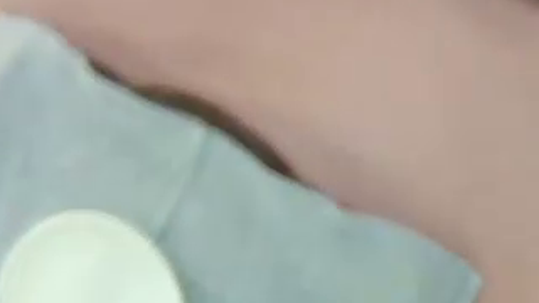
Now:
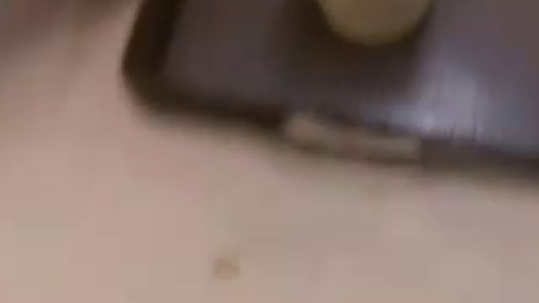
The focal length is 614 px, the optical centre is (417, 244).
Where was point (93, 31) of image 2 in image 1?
out of view
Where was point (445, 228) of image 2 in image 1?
out of view
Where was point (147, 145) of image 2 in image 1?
out of view
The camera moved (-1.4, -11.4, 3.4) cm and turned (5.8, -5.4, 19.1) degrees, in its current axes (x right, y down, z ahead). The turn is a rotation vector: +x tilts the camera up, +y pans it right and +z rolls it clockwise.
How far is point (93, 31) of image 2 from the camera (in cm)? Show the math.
Match in image 1: out of view, so can't triangulate
Depth ≈ 34.7 cm
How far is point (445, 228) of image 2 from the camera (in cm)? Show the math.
Match in image 1: out of view, so can't triangulate
Depth ≈ 34.1 cm
